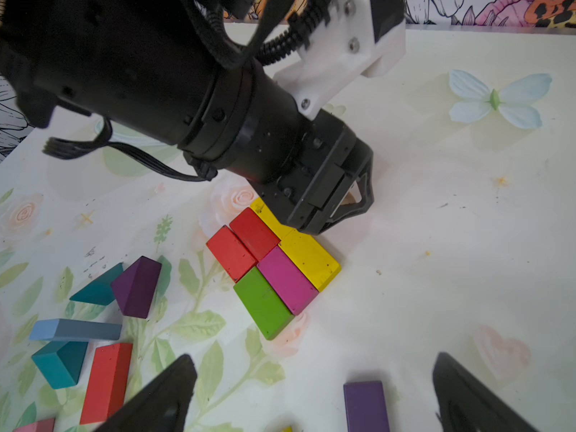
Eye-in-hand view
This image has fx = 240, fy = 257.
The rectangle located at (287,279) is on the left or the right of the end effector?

left

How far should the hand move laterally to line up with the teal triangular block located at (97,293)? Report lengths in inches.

9.2 inches to the left

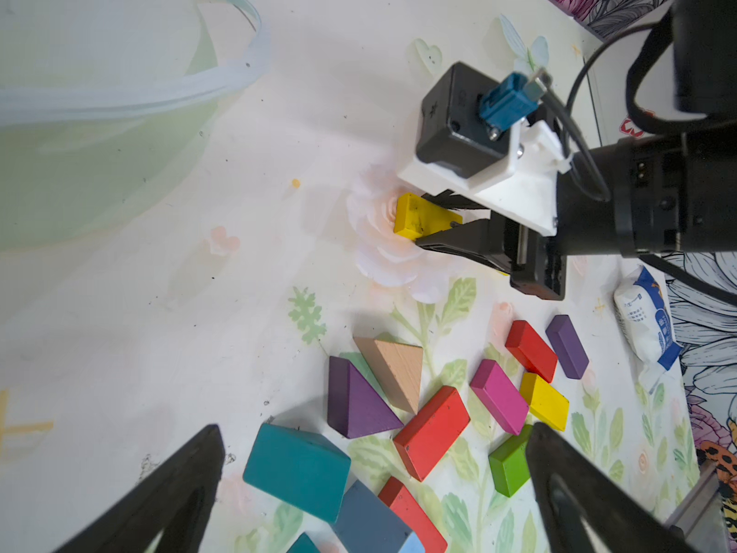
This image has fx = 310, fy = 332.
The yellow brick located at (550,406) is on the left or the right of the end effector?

right

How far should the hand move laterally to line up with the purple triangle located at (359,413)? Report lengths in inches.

0.5 inches to the left

